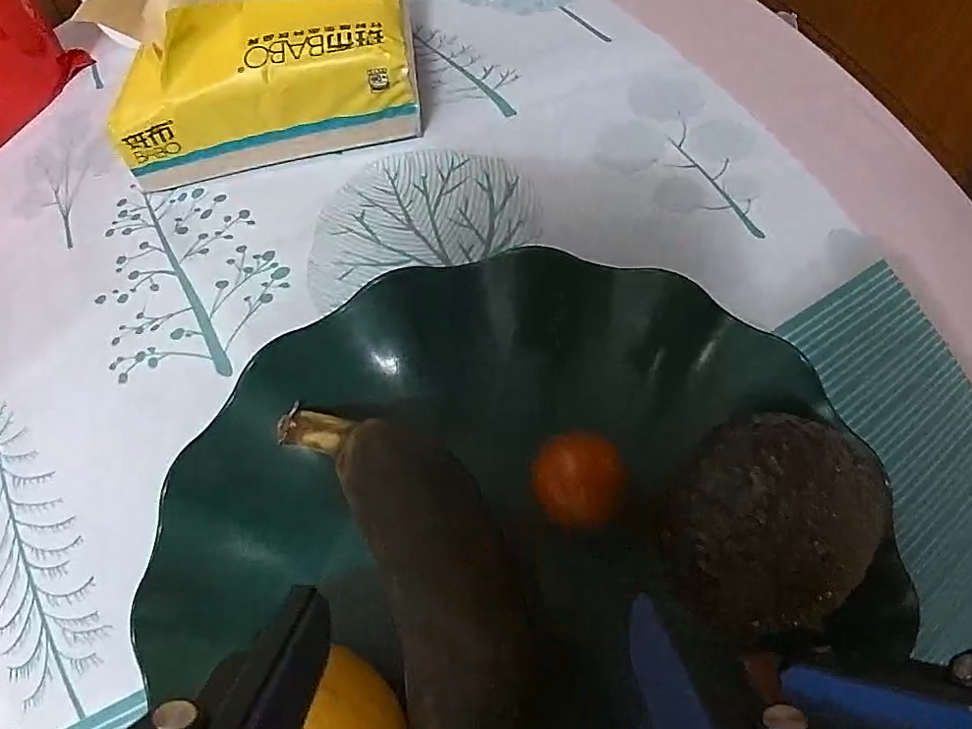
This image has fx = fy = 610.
**Question:** Real-world size check: the smooth red tomato near (x=576, y=475) or the yellow tissue box near (x=259, y=80), which is smaller?
A) the yellow tissue box B) the smooth red tomato
**Answer:** B)

**Question:** What horizontal direction, left or right, takes the yellow tissue box near (x=259, y=80) to the dark green scalloped plate near (x=511, y=351) in this picture?
A) right B) left
**Answer:** A)

**Question:** I need the yellow tissue box near (x=259, y=80) at the smooth red tomato near (x=576, y=475). Do I move it left or right in the picture?
A) left B) right
**Answer:** B)

